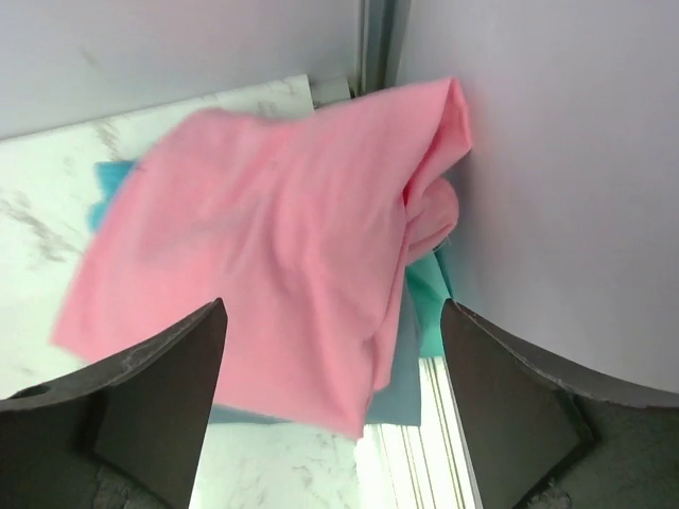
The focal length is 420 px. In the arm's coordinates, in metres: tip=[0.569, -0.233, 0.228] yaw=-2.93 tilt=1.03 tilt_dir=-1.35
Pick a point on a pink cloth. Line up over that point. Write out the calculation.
Pink cloth: at (295, 222)
Where the gripper would land: (336, 317)
Gap right in the image ≈ -0.024 m
Gap up in the image ≈ 0.055 m
Image right, in the arm's axes = (cos(yaw), sin(yaw)) = (cos(-2.93), sin(-2.93)) = (-0.978, -0.210)
Image up, in the arm's axes = (-sin(yaw), cos(yaw)) = (0.210, -0.978)
Move = gap right × image right + gap up × image up = -0.024 × (-0.978, -0.210) + 0.055 × (0.210, -0.978) = (0.035, -0.049) m
Goal = tip + move = (0.569, -0.233) + (0.035, -0.049) = (0.604, -0.282) m
Distance to move = √(0.035² + (-0.049)²) = 0.060 m
Lined up already (within 0.02 m)? 0.060 ≥ 0.02, so no
